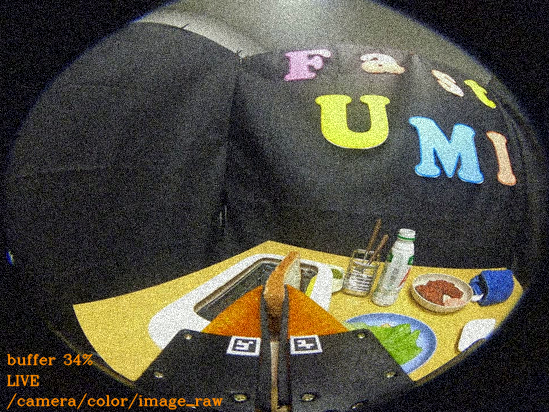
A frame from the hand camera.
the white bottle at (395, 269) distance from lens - 31 cm
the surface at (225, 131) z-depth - 82 cm
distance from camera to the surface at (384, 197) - 62 cm
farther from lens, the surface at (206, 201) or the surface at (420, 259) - The surface at (206, 201)
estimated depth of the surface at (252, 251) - 71 cm
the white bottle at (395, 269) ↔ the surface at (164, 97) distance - 99 cm
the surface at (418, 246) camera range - 56 cm
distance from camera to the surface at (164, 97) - 52 cm
